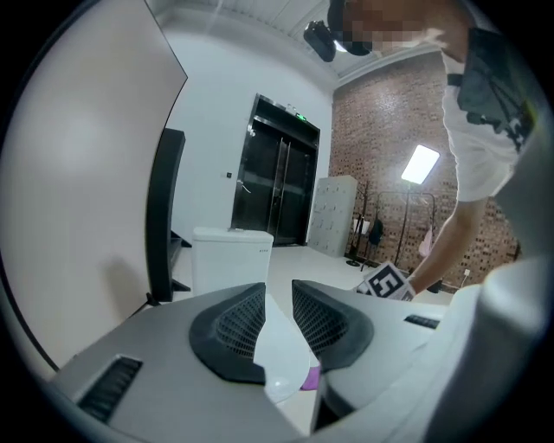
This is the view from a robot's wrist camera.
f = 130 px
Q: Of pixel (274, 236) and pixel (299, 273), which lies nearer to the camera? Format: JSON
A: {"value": "pixel (299, 273)"}
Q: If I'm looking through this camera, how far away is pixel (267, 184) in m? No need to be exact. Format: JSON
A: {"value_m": 2.8}
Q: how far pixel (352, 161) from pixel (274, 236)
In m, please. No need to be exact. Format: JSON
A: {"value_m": 2.7}
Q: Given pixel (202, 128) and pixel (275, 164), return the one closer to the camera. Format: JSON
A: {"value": "pixel (202, 128)"}
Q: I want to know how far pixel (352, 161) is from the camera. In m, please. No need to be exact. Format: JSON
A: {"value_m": 2.9}
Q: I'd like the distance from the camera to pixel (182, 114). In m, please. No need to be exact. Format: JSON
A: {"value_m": 1.6}
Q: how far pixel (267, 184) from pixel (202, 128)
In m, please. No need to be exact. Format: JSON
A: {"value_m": 1.7}
